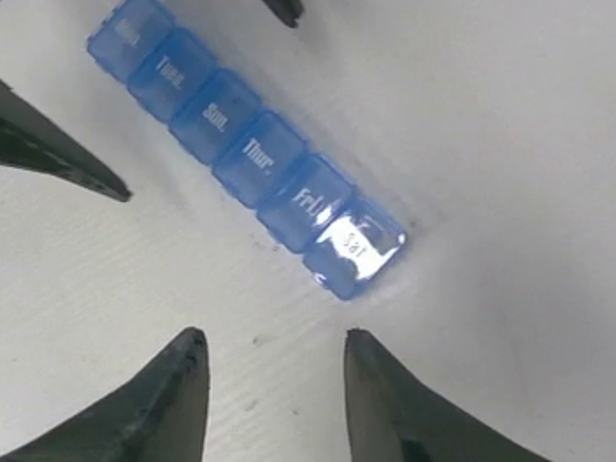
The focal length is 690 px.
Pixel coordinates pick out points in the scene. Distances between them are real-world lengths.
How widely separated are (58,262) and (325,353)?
14.0 cm

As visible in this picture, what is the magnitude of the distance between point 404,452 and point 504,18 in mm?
271

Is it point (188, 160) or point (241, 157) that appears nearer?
point (241, 157)

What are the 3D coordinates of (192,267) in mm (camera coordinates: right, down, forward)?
(-55, 18, 323)

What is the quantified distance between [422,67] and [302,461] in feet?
0.613

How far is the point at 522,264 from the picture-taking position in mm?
301

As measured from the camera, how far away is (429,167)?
1.021 feet

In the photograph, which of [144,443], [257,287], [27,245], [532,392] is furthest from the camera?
[27,245]

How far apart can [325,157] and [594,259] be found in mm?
124

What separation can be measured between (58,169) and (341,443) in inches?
6.75

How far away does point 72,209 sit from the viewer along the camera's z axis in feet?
1.102

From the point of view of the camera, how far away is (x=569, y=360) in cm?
29.3

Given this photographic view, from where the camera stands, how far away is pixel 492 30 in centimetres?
31.3

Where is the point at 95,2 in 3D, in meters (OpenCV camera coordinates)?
(-0.107, -0.115, 0.345)

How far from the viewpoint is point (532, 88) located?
30.8 cm

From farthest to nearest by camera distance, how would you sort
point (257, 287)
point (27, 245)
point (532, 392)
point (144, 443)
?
point (27, 245) → point (257, 287) → point (532, 392) → point (144, 443)

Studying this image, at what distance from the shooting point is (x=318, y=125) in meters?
0.321

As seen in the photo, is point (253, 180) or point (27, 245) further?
point (27, 245)

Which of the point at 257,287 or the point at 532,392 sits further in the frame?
the point at 257,287

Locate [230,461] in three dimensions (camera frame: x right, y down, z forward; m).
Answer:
(-0.036, 0.107, 0.311)

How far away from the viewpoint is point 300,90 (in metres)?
0.324

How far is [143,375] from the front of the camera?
112mm

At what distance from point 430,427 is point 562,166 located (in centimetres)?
23.8
